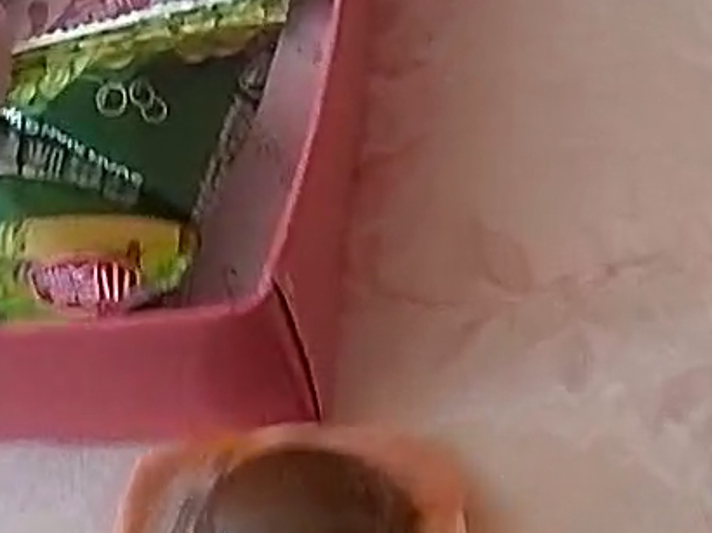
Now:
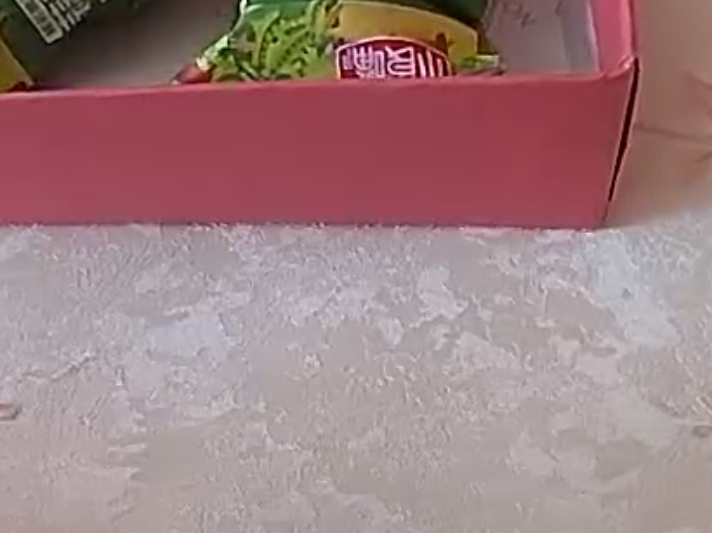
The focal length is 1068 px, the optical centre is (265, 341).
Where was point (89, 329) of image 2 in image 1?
out of view
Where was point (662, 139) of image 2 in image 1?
[423, 310]
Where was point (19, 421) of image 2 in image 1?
out of view
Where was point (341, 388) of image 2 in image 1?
out of view
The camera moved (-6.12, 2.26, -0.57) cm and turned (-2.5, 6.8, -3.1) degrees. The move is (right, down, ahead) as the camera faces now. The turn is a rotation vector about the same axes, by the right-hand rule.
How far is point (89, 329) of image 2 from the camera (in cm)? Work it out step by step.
Same point in image 1: out of view, so can't triangulate
Estimated depth ≈ 15.6 cm
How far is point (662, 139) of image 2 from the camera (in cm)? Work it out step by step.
Same point in image 1: (423, 310)
Lens distortion: too large to triangulate
Estimated depth ≈ 16.8 cm
